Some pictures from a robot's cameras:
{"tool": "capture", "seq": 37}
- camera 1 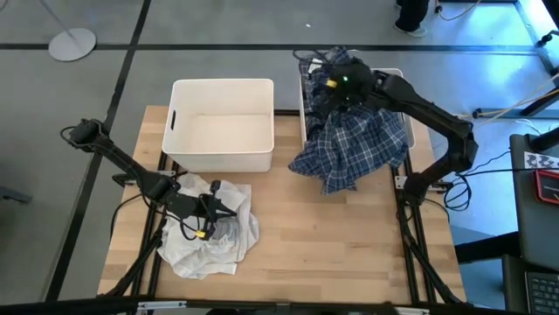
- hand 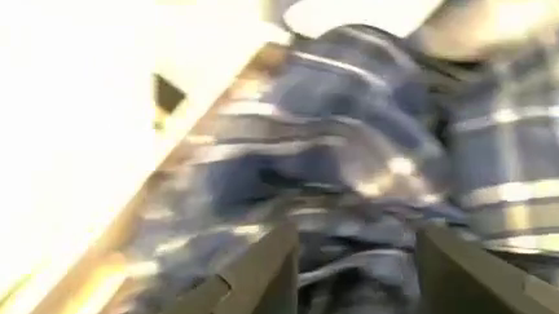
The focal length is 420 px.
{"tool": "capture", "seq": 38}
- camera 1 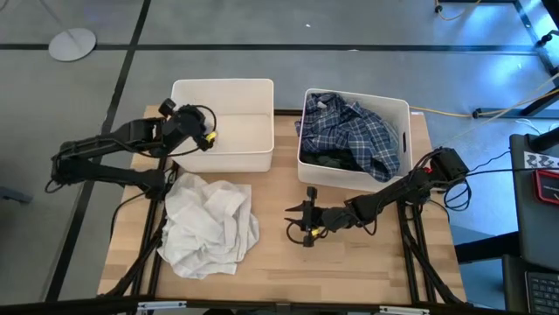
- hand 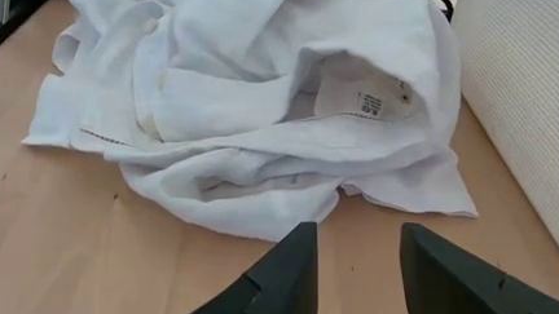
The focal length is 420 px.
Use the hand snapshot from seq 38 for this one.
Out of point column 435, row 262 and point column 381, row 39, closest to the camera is point column 435, row 262.
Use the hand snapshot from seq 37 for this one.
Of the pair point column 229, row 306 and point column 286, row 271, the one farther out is point column 286, row 271.
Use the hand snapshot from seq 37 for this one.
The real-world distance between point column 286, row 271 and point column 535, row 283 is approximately 2 inches.
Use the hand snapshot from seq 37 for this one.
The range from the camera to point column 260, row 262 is 3 inches.
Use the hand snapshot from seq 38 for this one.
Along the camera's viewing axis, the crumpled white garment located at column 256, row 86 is 12 inches out.
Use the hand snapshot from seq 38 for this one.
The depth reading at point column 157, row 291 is 9 inches.
